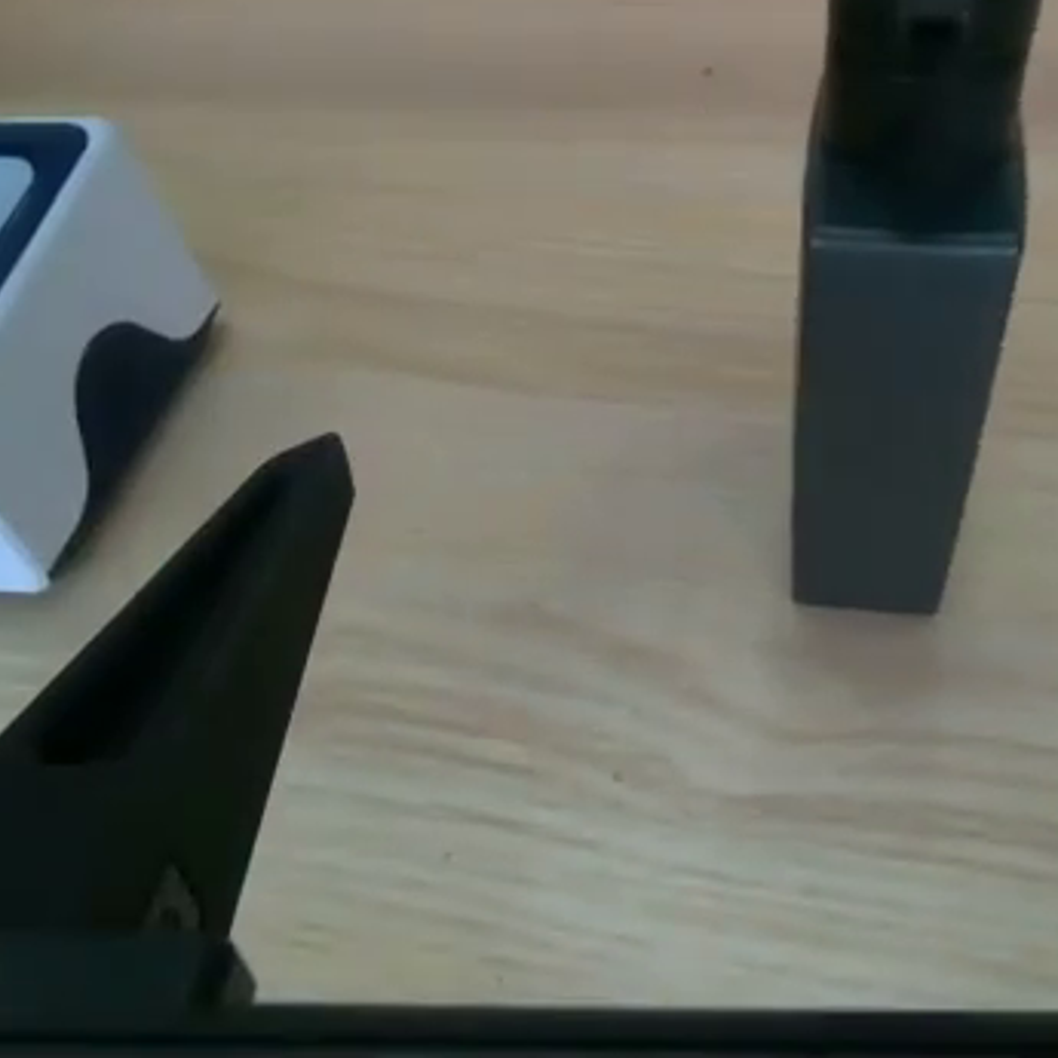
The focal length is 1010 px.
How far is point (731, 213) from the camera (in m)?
0.334
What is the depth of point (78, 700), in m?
0.080
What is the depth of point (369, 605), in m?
0.242
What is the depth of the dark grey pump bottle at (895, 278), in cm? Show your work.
Real span ≈ 3.3 cm
Edge pixels: (801, 272), (1012, 287)
Span in pixels = √((1012 − 801)² + (287 − 272)²) = 212 px
Depth = focal length × real span ÷ span in pixels = 1010 × 3.3 ÷ 212 = 15.7 cm
